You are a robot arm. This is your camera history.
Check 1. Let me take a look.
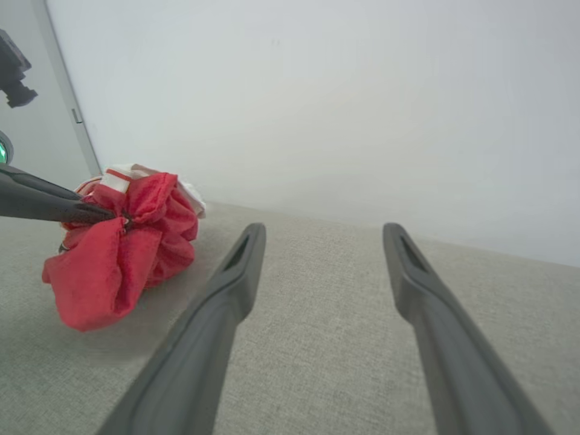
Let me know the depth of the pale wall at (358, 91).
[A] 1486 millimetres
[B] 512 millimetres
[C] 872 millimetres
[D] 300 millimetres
B
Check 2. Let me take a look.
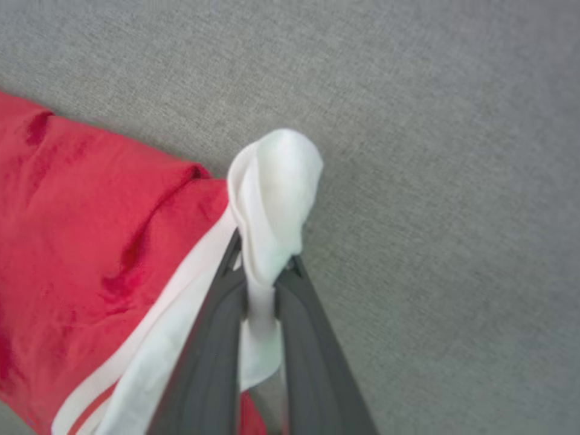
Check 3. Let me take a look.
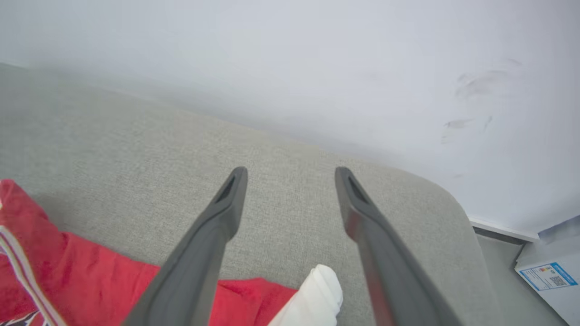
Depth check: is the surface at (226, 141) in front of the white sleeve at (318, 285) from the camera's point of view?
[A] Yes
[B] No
B
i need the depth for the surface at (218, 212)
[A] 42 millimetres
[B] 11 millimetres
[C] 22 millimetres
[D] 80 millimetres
D
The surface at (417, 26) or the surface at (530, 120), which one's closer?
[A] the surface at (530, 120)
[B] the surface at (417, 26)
B
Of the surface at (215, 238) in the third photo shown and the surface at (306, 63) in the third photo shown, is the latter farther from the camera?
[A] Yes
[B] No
A
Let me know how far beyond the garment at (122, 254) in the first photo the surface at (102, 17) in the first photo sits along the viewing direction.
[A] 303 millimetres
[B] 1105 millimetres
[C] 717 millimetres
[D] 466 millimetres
D
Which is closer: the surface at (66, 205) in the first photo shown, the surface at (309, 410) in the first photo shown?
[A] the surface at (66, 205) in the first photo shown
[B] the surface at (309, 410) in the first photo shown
B
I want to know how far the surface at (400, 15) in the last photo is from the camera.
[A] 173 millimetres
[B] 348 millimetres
B
